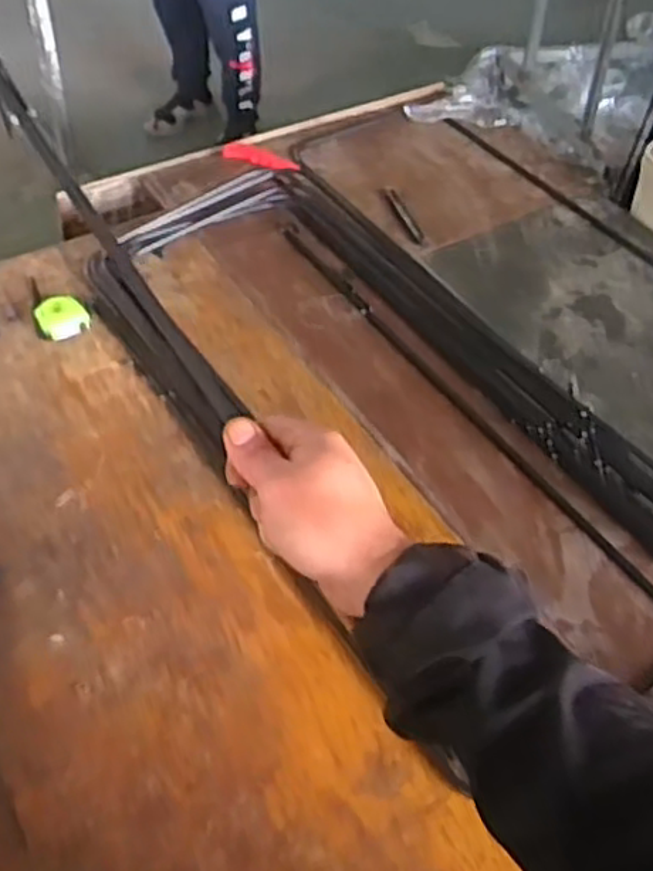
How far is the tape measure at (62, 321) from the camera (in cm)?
121.0
